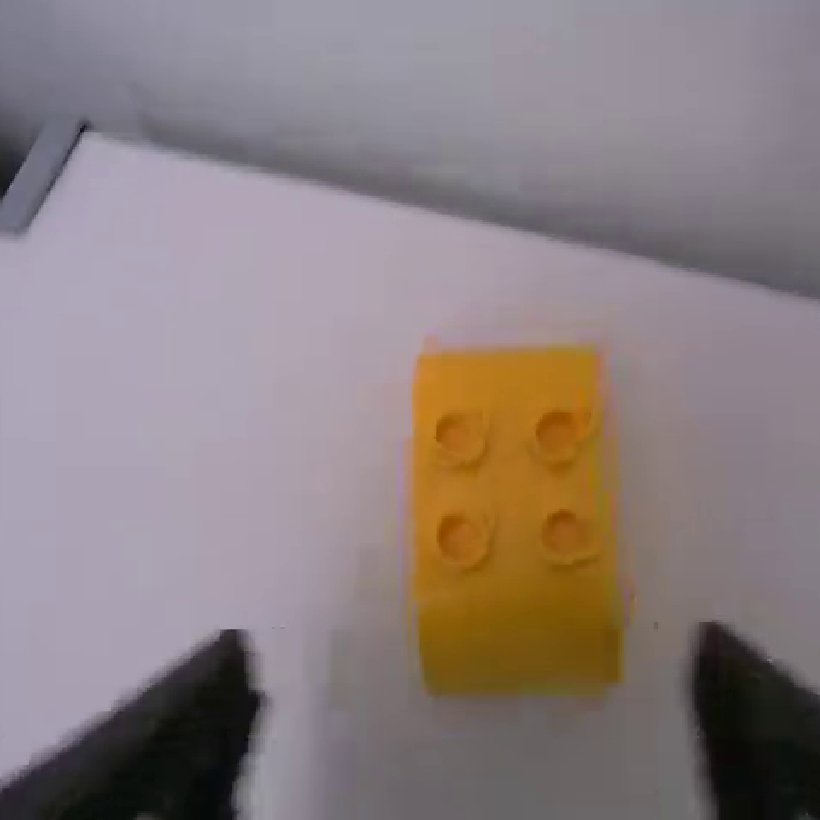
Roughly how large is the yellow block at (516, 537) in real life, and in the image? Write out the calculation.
Actual size: about 5.7 cm
Edge pixels: (514, 351), (518, 692)
Size in pixels = sqrt((518 - 514)^2 + (692 - 351)^2) = 341 px
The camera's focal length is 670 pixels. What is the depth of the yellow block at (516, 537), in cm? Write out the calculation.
Depth = focal length * actual size / size in pixels = 670 * 5.7 / 341 = 11.2 cm
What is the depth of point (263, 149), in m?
0.18
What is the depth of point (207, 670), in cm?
8.0
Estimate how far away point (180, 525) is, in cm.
13.1
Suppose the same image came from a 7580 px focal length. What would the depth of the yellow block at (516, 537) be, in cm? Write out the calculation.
Depth = focal length * actual size / size in pixels = 7580 * 5.7 / 341 = 126.7 cm
